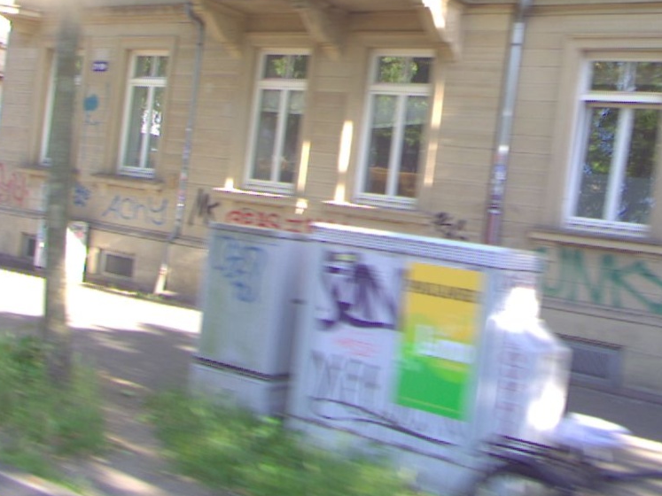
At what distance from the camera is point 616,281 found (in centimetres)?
915

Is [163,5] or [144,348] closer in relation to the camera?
[144,348]

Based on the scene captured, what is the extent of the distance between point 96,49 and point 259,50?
369cm

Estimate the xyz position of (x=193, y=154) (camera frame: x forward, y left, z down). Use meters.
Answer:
(13.27, 1.98, -1.32)

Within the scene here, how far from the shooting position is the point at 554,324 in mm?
9494

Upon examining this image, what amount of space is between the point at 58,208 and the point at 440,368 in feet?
9.98

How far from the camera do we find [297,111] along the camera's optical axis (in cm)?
1245

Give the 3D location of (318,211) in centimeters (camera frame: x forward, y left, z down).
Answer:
(1171, 13, -46)

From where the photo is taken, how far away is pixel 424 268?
5.17 meters

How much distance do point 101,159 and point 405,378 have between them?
10609 millimetres

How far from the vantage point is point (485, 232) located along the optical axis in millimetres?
10115

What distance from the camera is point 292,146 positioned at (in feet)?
44.9

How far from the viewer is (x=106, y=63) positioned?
584 inches

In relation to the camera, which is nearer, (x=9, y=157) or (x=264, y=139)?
(x=264, y=139)

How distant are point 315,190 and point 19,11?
718cm

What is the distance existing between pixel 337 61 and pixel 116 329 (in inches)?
169

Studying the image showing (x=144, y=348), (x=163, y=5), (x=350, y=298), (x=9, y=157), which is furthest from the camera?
(x=9, y=157)

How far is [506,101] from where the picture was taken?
9990mm

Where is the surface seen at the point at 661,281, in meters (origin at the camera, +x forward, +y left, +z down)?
(8.85, -3.48, 0.34)

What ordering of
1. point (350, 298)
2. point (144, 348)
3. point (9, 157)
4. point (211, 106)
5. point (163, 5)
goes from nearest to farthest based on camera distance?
1. point (350, 298)
2. point (144, 348)
3. point (211, 106)
4. point (163, 5)
5. point (9, 157)

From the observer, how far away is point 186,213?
43.7ft

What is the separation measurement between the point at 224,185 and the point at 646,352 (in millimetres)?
6529
